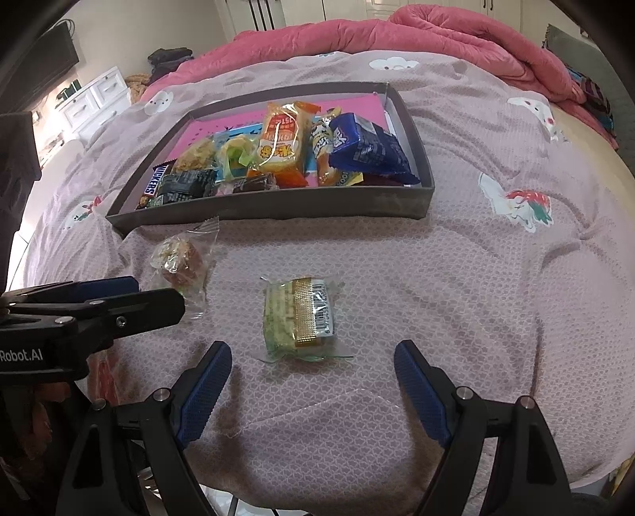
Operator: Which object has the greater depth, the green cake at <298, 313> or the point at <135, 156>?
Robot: The point at <135, 156> is more distant.
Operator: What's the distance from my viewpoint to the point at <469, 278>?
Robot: Roughly 127mm from the viewpoint.
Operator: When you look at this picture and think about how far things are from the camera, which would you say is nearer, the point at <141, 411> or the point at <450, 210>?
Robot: The nearer one is the point at <141, 411>.
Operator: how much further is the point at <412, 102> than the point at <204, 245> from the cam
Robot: Looks like 72mm.
